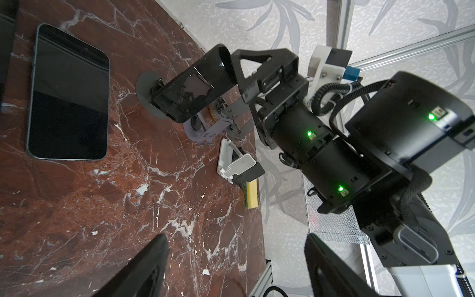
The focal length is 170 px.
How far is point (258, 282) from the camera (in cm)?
61.0
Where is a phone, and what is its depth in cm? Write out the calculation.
Position in the image: (68, 120)
Edge pixels: (65, 159), (75, 37)
Size in the image = √((75 - 65)² + (159 - 37)²) = 122 px
Real size ≈ 14.9 cm
Distance from the camera = focal length · real size / size in the image = 170 · 14.9 / 122 = 20.8 cm
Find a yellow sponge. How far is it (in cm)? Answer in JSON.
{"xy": [251, 191], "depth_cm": 62.0}
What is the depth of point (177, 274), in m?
0.311
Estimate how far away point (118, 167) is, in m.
0.248
